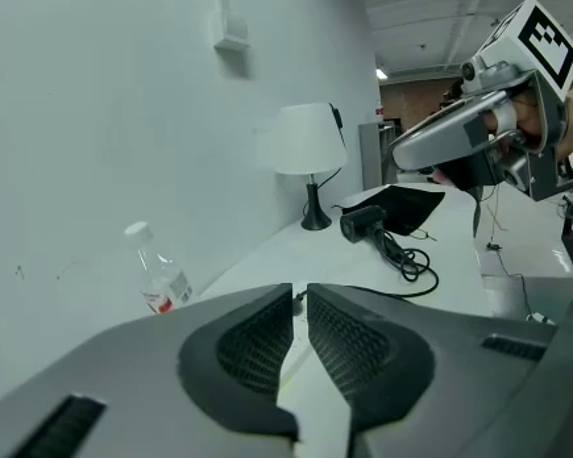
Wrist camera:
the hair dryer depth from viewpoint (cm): 47.4
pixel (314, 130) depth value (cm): 42.6
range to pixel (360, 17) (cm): 102.4
